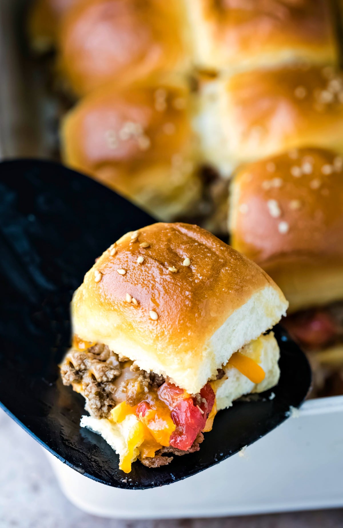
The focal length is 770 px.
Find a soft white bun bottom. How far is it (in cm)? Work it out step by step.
Position in the image: (221, 389)
Opposite edges: (103, 438), (278, 359)
Span in pixels = sqrt((278 - 103)^2 + (438 - 359)^2) = 192 px
Actual span: about 5.8 cm
Distance = focal length * actual span / span in pixels = 770 * 5.8 / 192 = 23.3 cm
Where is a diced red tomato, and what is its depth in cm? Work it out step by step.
Position in the image: (190, 417)
Opposite edges: (176, 447), (207, 383)
Span in pixels = sqrt((207 - 176)^2 + (447 - 383)^2) = 71 px
Actual span: about 1.9 cm
Distance = focal length * actual span / span in pixels = 770 * 1.9 / 71 = 20.6 cm
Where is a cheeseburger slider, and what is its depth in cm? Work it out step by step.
Position in the image: (168, 339)
Opposite edges: (120, 466), (219, 240)
Span in pixels = sqrt((219 - 120)^2 + (466 - 240)^2) = 247 px
Actual span: about 6.9 cm
Distance = focal length * actual span / span in pixels = 770 * 6.9 / 247 = 21.5 cm
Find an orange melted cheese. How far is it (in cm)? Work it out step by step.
Position in the image: (143, 433)
Opposite edges: (122, 470), (156, 409)
Span in pixels = sqrt((156 - 122)^2 + (470 - 409)^2) = 70 px
Actual span: about 1.9 cm
Distance = focal length * actual span / span in pixels = 770 * 1.9 / 70 = 20.9 cm
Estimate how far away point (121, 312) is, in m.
0.21
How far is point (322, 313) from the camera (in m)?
0.31
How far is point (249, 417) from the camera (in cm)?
23.6
